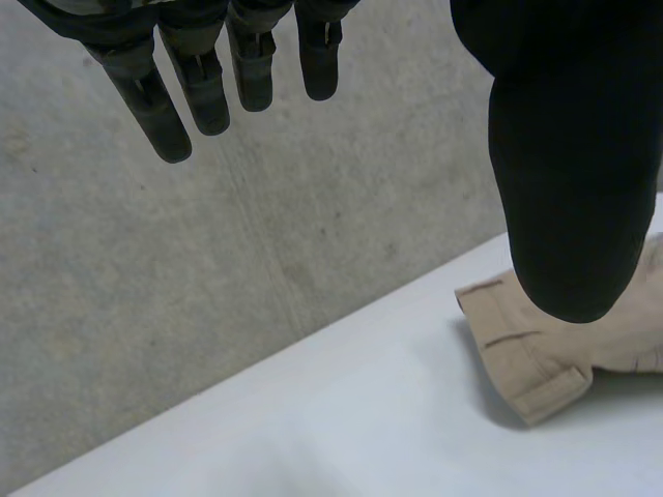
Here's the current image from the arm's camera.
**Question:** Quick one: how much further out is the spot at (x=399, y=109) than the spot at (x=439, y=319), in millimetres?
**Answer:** My estimate is 170mm.

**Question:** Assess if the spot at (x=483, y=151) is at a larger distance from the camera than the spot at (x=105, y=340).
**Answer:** yes

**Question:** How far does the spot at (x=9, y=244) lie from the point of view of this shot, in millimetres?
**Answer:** It's 514mm away.

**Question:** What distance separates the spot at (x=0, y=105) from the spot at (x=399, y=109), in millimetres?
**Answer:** About 590mm, straight-line.

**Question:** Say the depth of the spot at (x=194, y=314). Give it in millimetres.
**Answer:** The spot at (x=194, y=314) sits about 609mm away.

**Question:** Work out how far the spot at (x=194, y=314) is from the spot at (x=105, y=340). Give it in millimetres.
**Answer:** They're about 122mm apart.

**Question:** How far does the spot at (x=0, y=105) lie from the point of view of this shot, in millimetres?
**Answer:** Estimated at 504mm.

